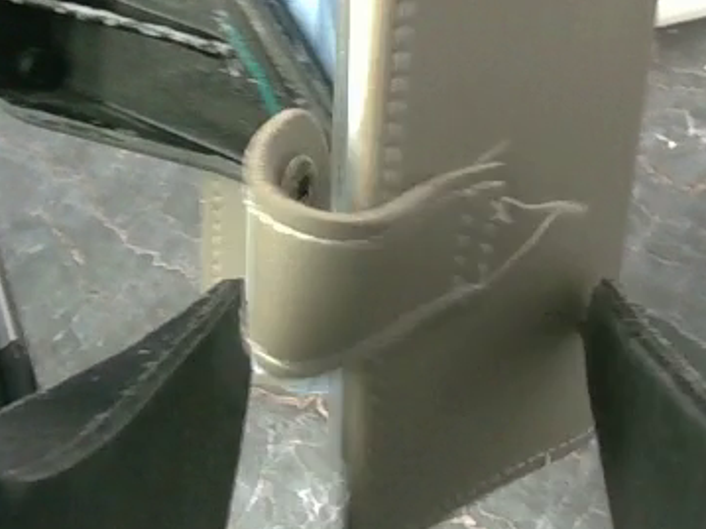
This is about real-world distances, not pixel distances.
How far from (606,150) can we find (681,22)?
0.889 ft

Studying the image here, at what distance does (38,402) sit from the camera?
0.319ft

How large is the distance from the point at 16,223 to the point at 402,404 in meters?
0.457

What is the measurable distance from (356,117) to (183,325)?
38 mm

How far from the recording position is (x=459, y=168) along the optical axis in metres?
0.119

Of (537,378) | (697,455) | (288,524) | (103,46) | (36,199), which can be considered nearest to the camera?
(697,455)

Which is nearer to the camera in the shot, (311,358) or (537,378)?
(311,358)

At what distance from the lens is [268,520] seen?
331mm

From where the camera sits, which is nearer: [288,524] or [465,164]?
[465,164]

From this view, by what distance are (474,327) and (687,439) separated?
0.146 ft

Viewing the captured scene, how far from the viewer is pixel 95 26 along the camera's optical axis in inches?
6.59

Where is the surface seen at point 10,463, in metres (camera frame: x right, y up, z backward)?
(-0.028, -0.016, -0.075)

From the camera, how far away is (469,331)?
5.14 inches

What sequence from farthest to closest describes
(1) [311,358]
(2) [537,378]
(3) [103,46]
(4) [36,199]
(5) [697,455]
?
(4) [36,199] → (3) [103,46] → (2) [537,378] → (1) [311,358] → (5) [697,455]

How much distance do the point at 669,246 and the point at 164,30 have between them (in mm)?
220

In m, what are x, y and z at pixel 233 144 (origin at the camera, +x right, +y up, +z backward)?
(-0.022, 0.023, -0.161)

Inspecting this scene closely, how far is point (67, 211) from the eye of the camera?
51.3 centimetres

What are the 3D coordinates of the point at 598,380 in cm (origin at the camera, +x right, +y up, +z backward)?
(4.0, -1.9, -13.6)

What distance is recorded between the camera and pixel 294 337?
115 millimetres

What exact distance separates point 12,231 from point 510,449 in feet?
1.472

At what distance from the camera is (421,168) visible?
11.6 centimetres

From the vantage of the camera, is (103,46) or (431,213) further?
(103,46)

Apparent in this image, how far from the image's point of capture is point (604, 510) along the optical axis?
271 mm
